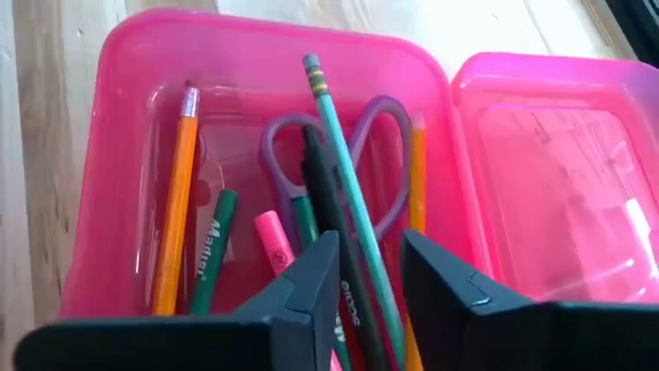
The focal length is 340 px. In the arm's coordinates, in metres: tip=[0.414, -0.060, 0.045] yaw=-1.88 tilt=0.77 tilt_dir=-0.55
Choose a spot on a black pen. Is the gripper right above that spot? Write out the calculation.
Black pen: at (316, 169)
Where the gripper would land: (348, 258)
Error right in the image ≈ -0.014 m
Error up in the image ≈ 0.035 m
Image right, in the arm's axes = (cos(yaw), sin(yaw)) = (cos(-1.88), sin(-1.88)) = (-0.304, -0.953)
Image up, in the arm's axes = (-sin(yaw), cos(yaw)) = (0.953, -0.304)
Move = error right × image right + error up × image up = -0.014 × (-0.304, -0.953) + 0.035 × (0.953, -0.304) = (0.038, 0.003) m
Goal = tip + move = (0.414, -0.060) + (0.038, 0.003) = (0.452, -0.057) m
Distance to move = √(0.038² + 0.003²) = 0.038 m
Lined up (within 0.02 m)? 0.038 ≥ 0.02, so no
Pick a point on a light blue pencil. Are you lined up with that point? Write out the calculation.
Light blue pencil: at (312, 63)
Where the gripper would land: (348, 258)
Error right in the image ≈ -0.020 m
Error up in the image ≈ 0.081 m
Image right, in the arm's axes = (cos(yaw), sin(yaw)) = (cos(-1.88), sin(-1.88)) = (-0.304, -0.953)
Image up, in the arm's axes = (-sin(yaw), cos(yaw)) = (0.953, -0.304)
Move = error right × image right + error up × image up = -0.020 × (-0.304, -0.953) + 0.081 × (0.953, -0.304) = (0.083, -0.006) m
Goal = tip + move = (0.414, -0.060) + (0.083, -0.006) = (0.497, -0.066) m
Distance to move = √(0.083² + (-0.006)²) = 0.083 m
Lined up (within 0.02 m)? 0.083 ≥ 0.02, so no
